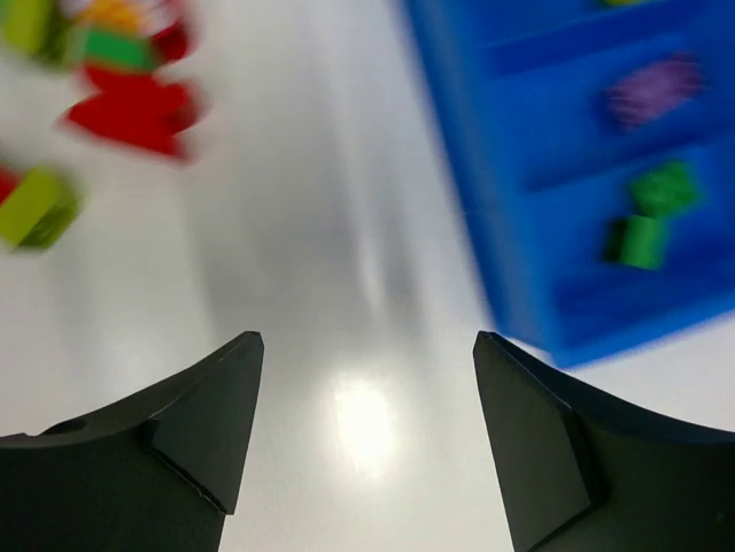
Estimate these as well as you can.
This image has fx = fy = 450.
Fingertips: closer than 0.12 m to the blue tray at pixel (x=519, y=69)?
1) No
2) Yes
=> 1
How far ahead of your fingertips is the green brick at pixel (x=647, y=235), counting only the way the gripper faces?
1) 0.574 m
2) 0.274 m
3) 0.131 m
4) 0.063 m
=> 3
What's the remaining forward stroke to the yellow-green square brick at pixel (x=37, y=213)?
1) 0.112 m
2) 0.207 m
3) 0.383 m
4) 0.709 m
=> 1
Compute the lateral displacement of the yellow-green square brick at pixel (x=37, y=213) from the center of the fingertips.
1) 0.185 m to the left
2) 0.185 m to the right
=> 1
